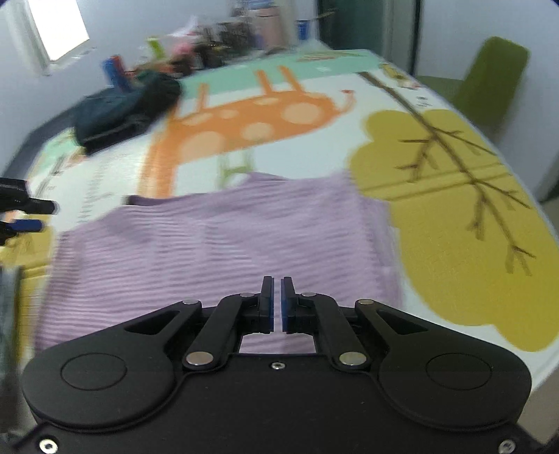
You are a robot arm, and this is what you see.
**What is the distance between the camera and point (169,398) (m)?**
0.04 m.

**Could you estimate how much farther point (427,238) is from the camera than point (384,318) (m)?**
Around 0.17 m deeper.

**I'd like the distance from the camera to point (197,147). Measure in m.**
About 0.39 m from the camera.

